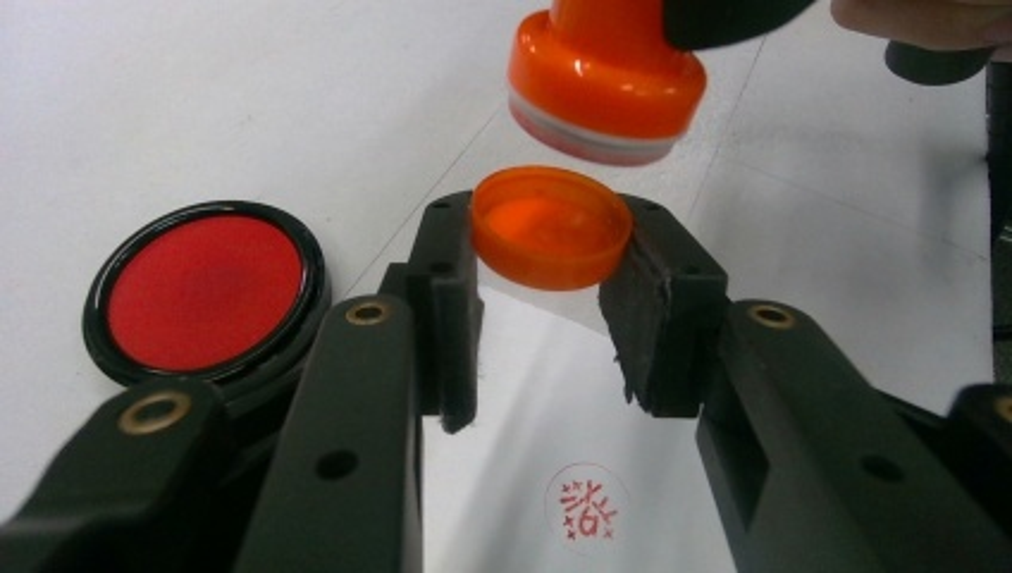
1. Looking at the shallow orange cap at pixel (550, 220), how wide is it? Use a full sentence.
A grasp on the shallow orange cap at pixel (550, 220) requires a jaw opening of about 2.5 cm.
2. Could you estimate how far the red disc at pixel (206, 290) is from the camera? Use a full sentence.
Looking through the camera, the red disc at pixel (206, 290) is about 15.7 cm away.
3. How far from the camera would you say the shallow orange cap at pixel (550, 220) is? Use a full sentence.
Seen from the camera, the shallow orange cap at pixel (550, 220) lies at a depth of 8.5 cm.
